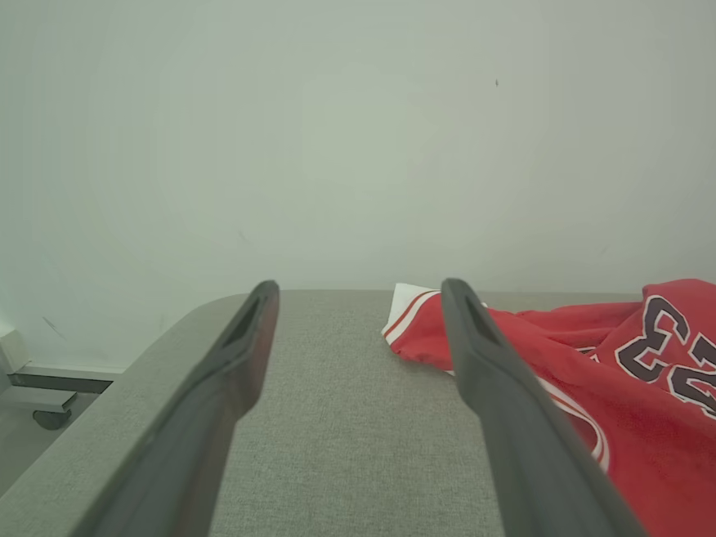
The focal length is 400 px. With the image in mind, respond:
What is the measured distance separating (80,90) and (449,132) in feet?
1.937

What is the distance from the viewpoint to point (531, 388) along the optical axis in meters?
0.074

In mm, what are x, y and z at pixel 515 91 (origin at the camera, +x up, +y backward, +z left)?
(247, -553, -220)

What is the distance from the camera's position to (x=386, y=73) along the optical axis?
0.566 m

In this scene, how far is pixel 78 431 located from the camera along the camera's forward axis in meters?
0.322

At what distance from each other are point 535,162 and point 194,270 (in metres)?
0.594

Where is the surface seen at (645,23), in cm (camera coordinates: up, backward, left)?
(32.1, -50.6, -37.5)

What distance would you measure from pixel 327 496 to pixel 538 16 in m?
0.609

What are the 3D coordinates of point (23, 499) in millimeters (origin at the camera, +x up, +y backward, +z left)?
(-166, -261, 241)

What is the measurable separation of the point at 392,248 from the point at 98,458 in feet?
1.579

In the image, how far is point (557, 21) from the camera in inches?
20.38

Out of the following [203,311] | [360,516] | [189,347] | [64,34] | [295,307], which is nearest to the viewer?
[360,516]

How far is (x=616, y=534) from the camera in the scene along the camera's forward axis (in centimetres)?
4.9

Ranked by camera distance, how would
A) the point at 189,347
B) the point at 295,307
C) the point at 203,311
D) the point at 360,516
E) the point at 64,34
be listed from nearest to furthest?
the point at 360,516 → the point at 189,347 → the point at 295,307 → the point at 203,311 → the point at 64,34

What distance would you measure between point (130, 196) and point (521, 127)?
0.644m

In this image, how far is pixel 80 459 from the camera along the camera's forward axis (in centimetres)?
28.8

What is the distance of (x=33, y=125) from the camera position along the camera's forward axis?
2.134 feet

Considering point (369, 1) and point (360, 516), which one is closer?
point (360, 516)

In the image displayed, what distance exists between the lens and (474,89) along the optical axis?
1.834 feet

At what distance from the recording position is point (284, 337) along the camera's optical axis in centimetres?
41.6

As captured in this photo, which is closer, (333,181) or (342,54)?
(342,54)

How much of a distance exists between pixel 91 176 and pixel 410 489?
0.720 metres

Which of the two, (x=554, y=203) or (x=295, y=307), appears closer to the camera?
(x=295, y=307)
